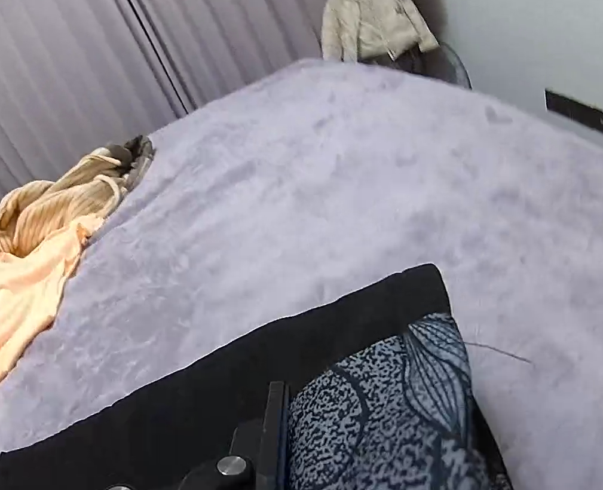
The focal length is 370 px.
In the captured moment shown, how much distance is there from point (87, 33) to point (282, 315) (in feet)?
6.321

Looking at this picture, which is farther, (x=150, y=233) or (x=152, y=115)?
(x=152, y=115)

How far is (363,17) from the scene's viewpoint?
5.170 ft

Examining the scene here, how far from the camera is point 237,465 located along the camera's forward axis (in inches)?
2.86

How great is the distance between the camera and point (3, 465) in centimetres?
27.8

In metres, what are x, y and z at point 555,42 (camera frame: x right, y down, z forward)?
(0.879, -0.757, 0.920)

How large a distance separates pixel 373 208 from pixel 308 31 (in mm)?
1697

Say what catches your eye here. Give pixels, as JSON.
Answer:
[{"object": "pants", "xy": [384, 431]}]

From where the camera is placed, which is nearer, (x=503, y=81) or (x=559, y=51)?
(x=559, y=51)

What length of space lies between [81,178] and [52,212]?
135mm

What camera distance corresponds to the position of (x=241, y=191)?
593 mm

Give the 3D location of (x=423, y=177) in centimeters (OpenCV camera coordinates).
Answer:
(14.6, -8.4, 42.4)

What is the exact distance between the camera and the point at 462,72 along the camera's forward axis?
5.004ft

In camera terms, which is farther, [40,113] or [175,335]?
[40,113]

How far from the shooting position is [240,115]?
104.1 cm

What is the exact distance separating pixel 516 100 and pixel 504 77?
111 mm

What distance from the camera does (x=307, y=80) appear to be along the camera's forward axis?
109.7cm

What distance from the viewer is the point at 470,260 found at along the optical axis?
29.1 centimetres
